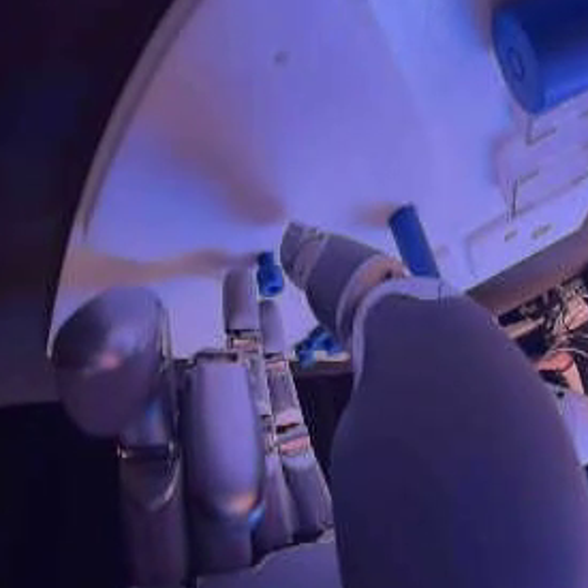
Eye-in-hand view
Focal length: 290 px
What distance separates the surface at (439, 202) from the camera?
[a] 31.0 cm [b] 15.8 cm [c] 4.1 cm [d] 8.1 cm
[b] 15.8 cm
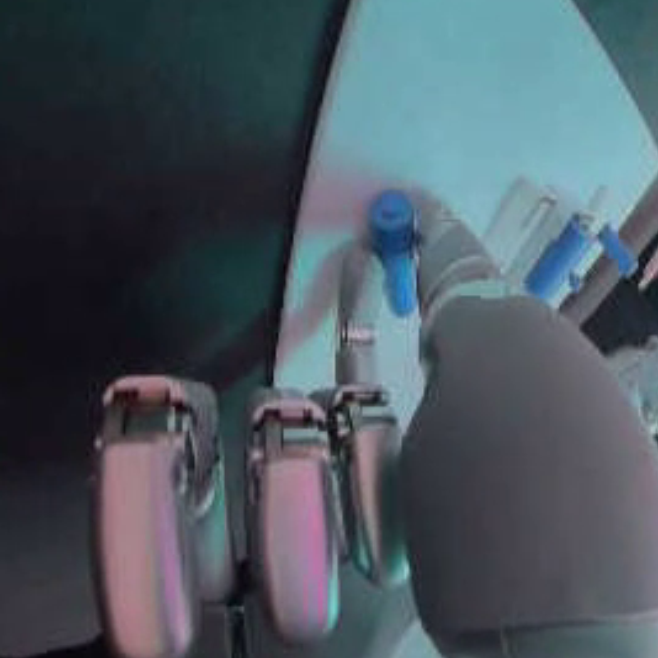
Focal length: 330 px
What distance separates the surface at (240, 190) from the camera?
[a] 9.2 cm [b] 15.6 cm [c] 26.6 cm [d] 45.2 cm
[a] 9.2 cm
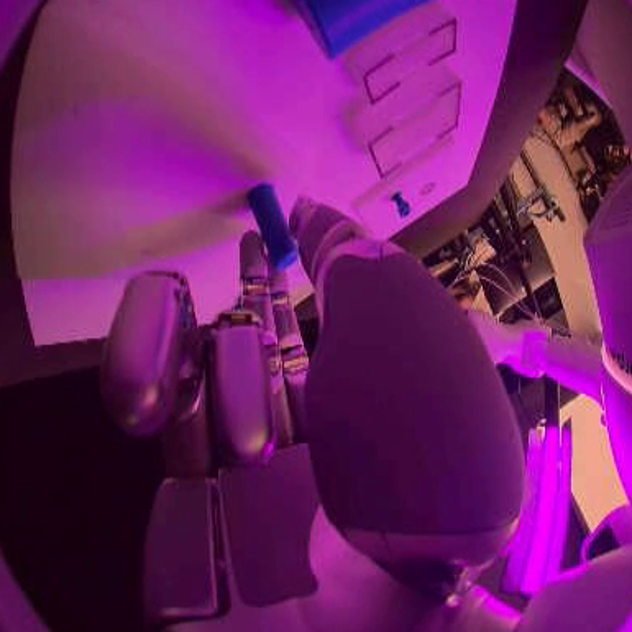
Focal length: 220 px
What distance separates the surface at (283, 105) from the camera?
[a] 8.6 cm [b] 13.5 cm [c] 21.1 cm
[a] 8.6 cm
